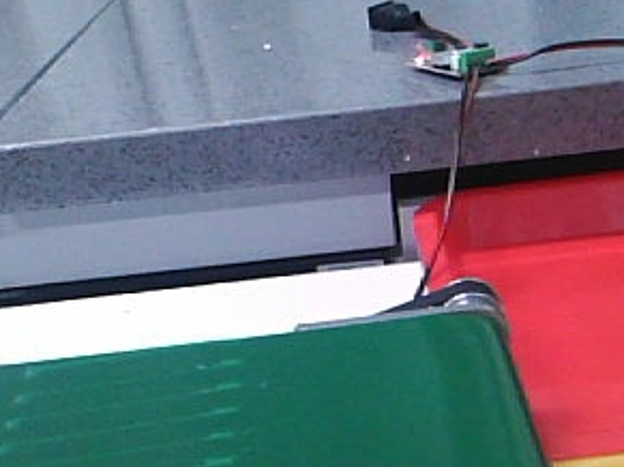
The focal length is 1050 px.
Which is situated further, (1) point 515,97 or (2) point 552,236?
(2) point 552,236

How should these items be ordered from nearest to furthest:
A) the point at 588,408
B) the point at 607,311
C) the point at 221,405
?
1. the point at 221,405
2. the point at 588,408
3. the point at 607,311

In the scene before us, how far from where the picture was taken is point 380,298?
0.569 m

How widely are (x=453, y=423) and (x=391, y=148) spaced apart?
0.260 m

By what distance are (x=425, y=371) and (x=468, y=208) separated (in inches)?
9.60

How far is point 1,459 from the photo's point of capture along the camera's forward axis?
0.344 m

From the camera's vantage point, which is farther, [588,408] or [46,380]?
[588,408]

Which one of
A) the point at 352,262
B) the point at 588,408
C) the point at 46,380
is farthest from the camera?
the point at 352,262

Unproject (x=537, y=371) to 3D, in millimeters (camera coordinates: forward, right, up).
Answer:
(478, 103, -63)

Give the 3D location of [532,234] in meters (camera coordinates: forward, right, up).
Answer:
(0.592, 0.125, -0.001)

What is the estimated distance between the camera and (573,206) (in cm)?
58.6

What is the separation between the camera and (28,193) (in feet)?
1.893

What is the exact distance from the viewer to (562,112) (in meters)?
0.555

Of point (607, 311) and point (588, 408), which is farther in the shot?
point (607, 311)

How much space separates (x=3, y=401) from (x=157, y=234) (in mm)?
238

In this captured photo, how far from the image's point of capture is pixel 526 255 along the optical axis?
0.587m

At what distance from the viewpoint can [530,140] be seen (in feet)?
1.842

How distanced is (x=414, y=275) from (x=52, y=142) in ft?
0.686

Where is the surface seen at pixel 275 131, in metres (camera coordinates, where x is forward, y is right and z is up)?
(0.562, -0.019, 0.054)

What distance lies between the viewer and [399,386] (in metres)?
0.350

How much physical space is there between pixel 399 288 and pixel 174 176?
13.6 centimetres

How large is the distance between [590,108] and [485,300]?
7.73 inches

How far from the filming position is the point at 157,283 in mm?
620
